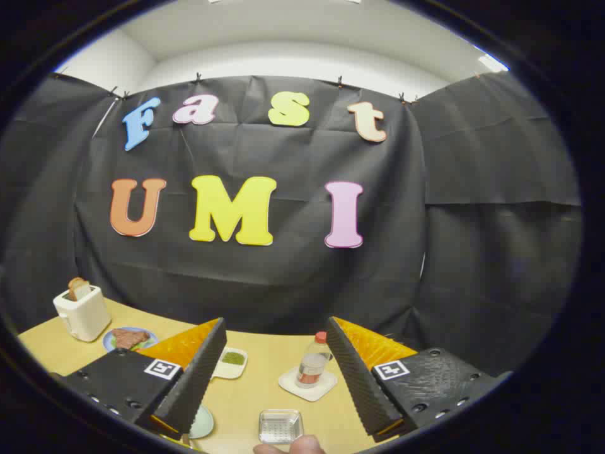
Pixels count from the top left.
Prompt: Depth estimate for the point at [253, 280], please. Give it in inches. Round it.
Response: 32 inches

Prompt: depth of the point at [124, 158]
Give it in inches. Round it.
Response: 28 inches

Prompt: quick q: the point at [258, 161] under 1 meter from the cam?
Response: Yes

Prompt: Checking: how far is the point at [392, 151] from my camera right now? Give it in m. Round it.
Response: 0.96 meters

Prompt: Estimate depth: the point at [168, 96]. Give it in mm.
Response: 765 millimeters

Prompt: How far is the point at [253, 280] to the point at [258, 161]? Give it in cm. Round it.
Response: 59 centimeters

